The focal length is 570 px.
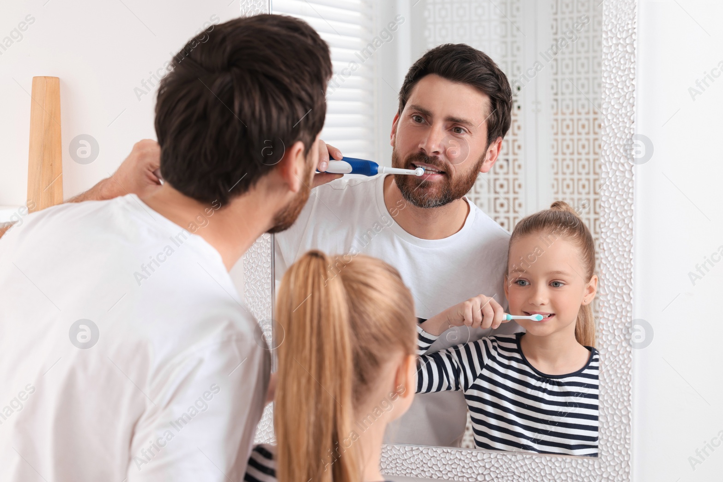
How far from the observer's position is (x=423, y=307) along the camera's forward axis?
0.81 m

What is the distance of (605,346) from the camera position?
2.48 ft

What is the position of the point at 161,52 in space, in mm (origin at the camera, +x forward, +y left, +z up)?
(968, 337, 318)

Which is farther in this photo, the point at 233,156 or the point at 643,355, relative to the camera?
the point at 643,355

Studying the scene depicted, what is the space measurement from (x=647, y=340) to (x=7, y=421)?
2.48ft

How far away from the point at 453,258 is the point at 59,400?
0.51m

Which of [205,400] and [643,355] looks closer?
[205,400]

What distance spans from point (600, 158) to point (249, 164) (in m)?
0.47

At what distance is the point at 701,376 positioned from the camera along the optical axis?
0.77 meters

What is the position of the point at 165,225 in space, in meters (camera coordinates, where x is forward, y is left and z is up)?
(0.53, 0.18, 0.01)

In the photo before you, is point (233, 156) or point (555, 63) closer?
point (233, 156)

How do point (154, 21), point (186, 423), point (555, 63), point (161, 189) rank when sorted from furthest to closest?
point (154, 21), point (555, 63), point (161, 189), point (186, 423)

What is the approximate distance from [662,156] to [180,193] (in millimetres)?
608

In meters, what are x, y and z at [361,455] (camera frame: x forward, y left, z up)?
(0.55, 0.00, -0.21)

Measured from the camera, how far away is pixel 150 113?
38.8 inches

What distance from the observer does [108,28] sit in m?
0.99

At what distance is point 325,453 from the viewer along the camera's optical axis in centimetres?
51

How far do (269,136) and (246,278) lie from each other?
423 mm

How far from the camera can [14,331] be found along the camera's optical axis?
542 mm

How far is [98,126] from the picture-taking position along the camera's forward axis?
102 centimetres

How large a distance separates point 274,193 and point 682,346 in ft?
1.94

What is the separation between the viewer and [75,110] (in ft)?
3.37

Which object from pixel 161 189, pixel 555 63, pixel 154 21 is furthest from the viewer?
pixel 154 21
